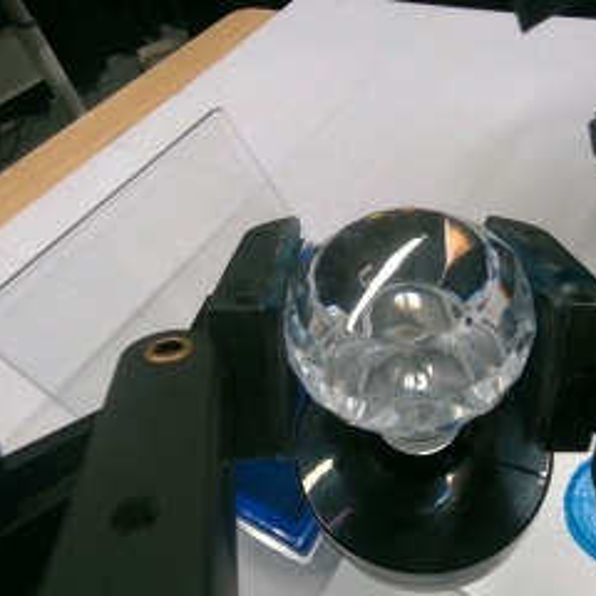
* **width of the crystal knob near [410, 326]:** 4.0 cm
